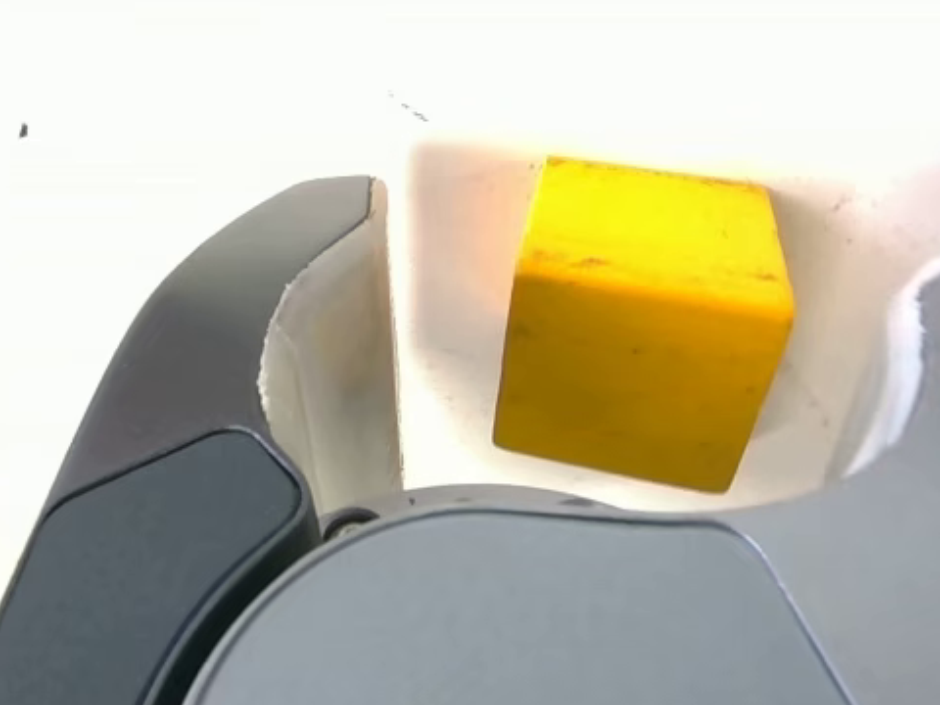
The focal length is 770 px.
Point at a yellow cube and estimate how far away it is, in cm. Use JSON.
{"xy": [653, 304], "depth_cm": 11.6}
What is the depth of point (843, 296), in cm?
14.7
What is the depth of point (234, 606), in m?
0.062
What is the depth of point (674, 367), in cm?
12.0
